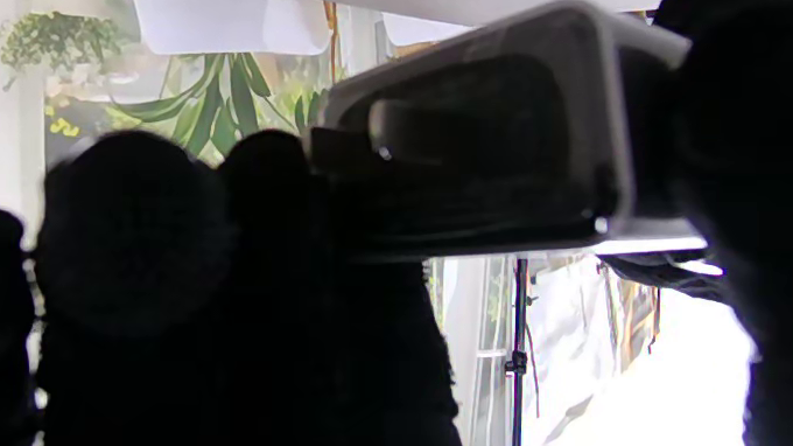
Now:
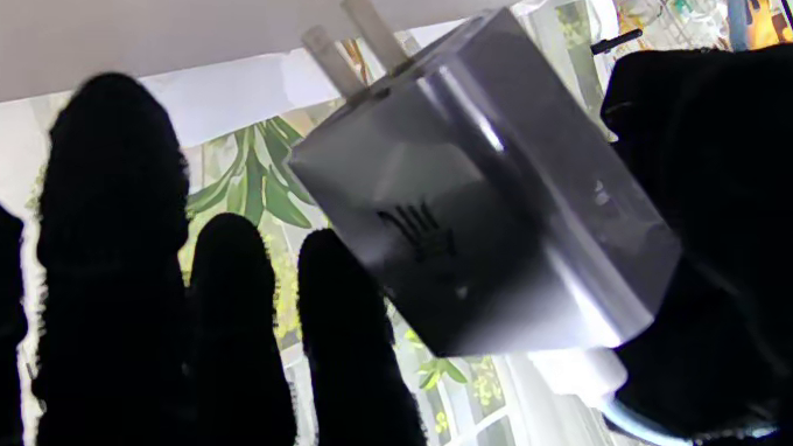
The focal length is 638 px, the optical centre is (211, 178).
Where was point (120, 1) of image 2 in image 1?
out of view
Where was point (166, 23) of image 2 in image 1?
out of view
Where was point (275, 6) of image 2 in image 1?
out of view
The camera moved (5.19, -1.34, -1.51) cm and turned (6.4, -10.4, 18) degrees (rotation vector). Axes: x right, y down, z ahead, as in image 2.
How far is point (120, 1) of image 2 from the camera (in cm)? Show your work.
Match in image 1: out of view, so can't triangulate
Depth by eye ≈ 36.7 cm
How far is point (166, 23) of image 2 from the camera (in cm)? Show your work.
Match in image 1: out of view, so can't triangulate
Depth by eye ≈ 43.7 cm
